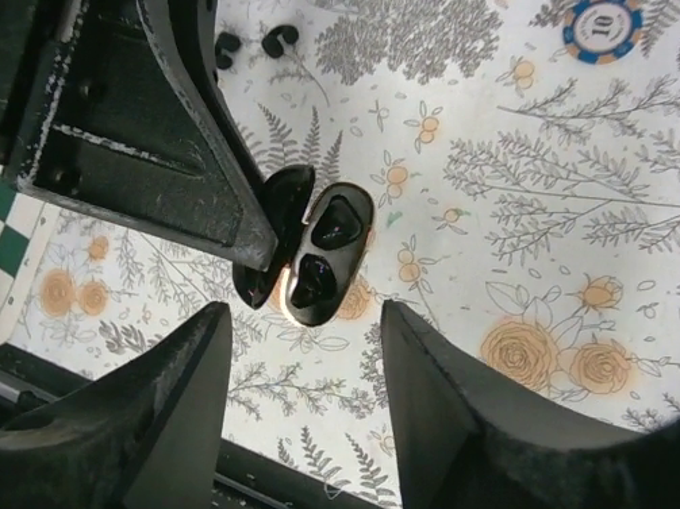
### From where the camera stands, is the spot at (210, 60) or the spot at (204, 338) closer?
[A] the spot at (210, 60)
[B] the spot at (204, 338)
B

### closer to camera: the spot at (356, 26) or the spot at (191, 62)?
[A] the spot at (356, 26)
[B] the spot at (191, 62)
B

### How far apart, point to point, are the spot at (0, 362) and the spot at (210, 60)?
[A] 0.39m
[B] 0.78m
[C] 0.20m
A

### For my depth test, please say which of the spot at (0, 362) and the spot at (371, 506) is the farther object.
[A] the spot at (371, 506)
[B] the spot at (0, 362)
B

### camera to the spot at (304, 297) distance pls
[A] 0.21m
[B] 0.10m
A

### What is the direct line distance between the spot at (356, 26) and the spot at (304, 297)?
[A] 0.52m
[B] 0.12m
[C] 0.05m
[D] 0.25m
D

